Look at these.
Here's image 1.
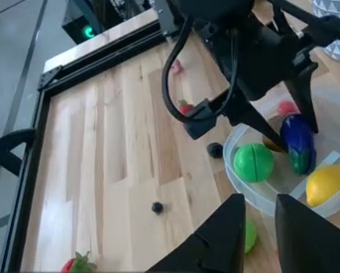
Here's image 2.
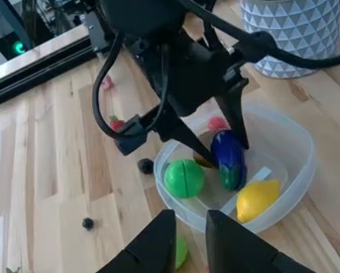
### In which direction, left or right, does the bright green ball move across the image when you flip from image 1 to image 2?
Left

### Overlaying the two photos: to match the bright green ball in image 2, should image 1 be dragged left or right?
Left

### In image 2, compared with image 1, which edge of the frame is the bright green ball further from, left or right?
Right

